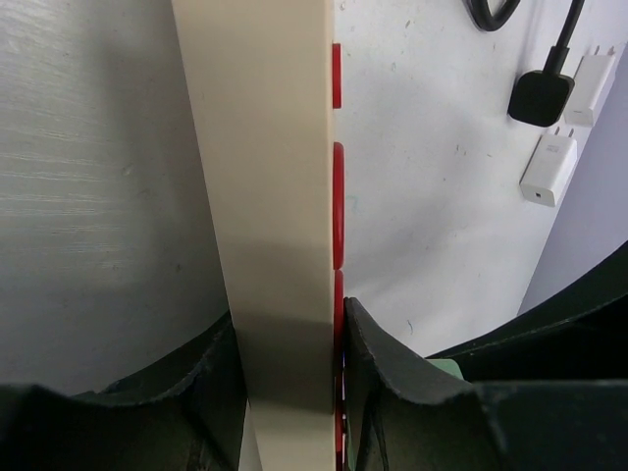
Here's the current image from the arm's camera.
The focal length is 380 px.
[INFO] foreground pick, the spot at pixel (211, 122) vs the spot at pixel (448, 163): the spot at pixel (211, 122)
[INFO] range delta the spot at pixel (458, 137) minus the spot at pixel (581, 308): 9.6 centimeters
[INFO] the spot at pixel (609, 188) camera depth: 60.5 centimeters
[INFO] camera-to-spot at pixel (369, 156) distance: 17.6 centimeters
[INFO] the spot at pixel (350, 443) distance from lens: 11.0 centimeters
